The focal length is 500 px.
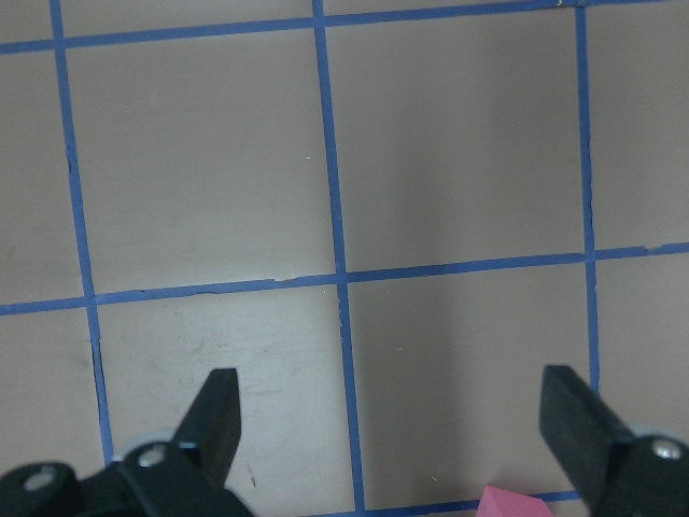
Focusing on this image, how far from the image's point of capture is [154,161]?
471 millimetres

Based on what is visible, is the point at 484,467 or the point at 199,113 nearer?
the point at 199,113

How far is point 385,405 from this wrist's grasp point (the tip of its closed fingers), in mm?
352

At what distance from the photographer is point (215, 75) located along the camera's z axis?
0.466 m

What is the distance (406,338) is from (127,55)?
37.2 centimetres

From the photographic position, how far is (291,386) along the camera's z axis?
0.490m

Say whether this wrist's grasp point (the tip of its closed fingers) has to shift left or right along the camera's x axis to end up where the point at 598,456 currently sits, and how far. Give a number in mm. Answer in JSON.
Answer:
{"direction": "right", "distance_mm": 42}

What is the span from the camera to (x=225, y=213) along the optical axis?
47.6 cm

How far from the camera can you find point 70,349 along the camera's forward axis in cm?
48.3

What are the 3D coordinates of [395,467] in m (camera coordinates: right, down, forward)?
(0.042, 0.210, 0.499)

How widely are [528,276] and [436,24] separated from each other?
9.93 inches

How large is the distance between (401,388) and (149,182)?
311 mm

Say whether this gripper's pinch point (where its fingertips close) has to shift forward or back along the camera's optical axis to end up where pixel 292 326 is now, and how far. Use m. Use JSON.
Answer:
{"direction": "forward", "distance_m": 0.327}

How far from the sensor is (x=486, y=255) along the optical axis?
48.4 cm

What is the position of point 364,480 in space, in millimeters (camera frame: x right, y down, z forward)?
(11, 223, 499)

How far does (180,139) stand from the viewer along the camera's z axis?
1.541ft

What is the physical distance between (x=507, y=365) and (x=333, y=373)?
6.71 inches

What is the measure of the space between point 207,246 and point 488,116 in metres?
0.292

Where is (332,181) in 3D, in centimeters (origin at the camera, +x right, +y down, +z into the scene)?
(-2.0, -7.1, 47.6)

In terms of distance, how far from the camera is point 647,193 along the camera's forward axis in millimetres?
482

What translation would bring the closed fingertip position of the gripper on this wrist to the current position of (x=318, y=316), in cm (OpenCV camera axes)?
(-4.6, 1.9, 32.6)

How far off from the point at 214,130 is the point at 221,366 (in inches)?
8.84

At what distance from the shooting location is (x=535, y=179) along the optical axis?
0.479 metres
